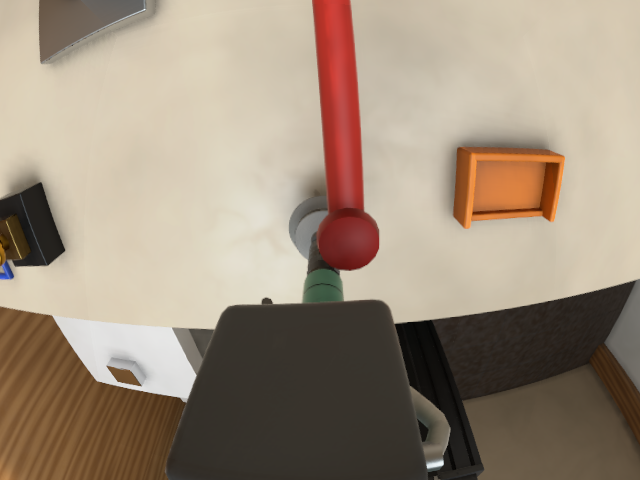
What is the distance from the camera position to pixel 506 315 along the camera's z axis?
4.547 ft

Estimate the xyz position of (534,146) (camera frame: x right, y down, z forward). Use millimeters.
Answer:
(172, -75, 190)

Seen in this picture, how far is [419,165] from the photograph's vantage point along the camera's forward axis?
0.203 metres

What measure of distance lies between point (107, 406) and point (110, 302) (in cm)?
110.9

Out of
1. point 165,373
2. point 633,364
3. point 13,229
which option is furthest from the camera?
point 633,364

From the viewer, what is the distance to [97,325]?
50.5 cm

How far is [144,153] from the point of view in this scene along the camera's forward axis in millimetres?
200

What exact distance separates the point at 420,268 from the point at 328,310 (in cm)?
21.1

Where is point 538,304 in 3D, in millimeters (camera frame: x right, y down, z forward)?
(1233, 364, 1357)

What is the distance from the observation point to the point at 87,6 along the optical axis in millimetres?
127

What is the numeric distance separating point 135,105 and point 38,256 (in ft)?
0.620

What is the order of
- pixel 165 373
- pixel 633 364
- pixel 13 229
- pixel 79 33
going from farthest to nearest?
pixel 633 364, pixel 165 373, pixel 13 229, pixel 79 33

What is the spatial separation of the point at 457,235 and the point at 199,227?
210 millimetres

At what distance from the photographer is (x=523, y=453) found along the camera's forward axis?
127.2 centimetres

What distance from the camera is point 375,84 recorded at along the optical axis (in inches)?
7.02

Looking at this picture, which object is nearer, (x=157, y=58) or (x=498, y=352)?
(x=157, y=58)

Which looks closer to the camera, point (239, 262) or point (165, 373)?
point (239, 262)

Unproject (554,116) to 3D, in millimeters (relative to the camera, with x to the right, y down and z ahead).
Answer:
(190, -100, 177)

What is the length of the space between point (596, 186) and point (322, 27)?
0.958 ft

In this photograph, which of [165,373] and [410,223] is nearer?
[410,223]

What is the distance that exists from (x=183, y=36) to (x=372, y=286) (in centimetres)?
24.7

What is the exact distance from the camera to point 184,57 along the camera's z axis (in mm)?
168

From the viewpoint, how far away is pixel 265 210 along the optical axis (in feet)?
0.727
